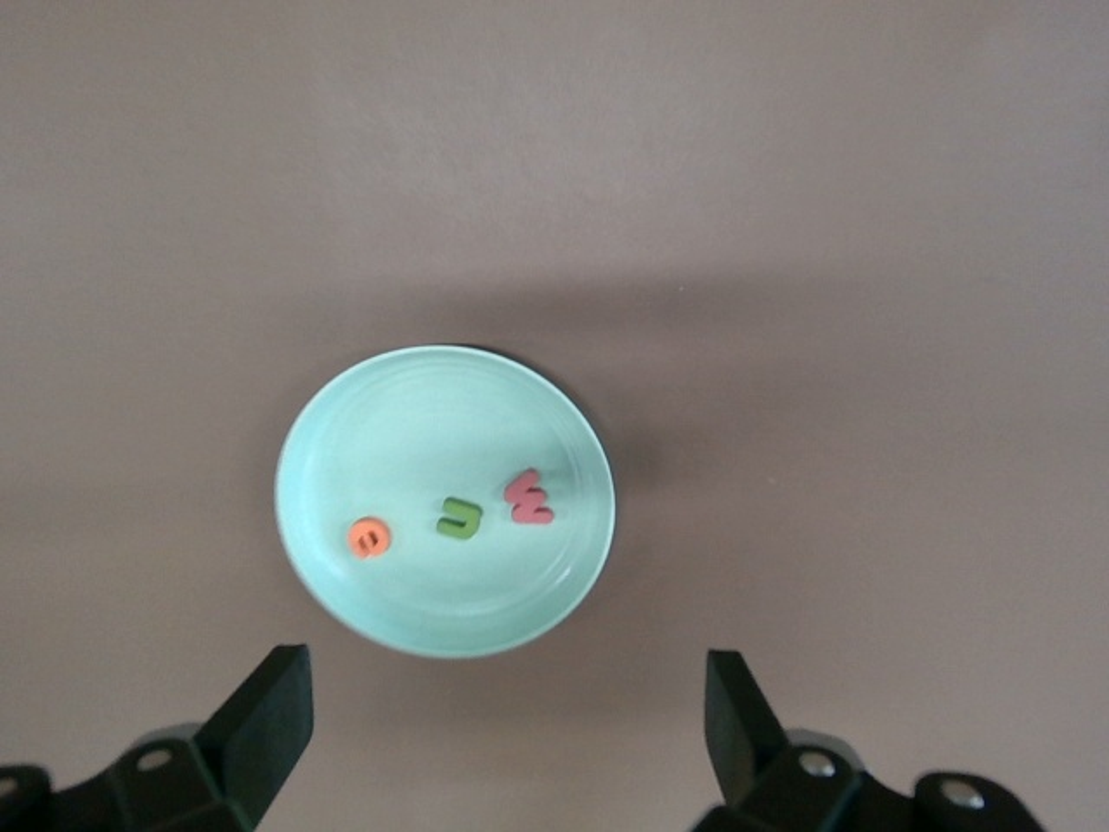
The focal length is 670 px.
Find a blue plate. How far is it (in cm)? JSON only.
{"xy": [479, 472], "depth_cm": 41.0}
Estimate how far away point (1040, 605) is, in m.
0.44
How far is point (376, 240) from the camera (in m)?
0.38
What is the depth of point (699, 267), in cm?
38.0
